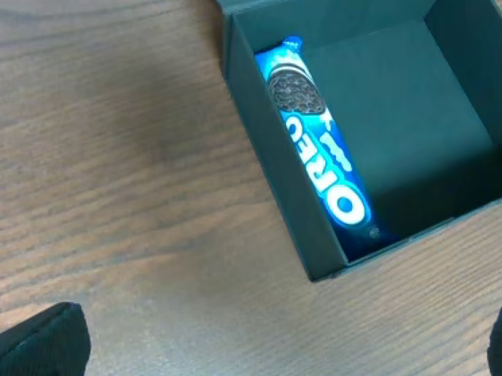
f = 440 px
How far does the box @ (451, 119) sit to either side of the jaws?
right: 0.144 m
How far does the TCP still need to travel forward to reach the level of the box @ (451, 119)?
approximately 0.292 m
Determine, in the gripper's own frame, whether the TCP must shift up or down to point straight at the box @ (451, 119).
down
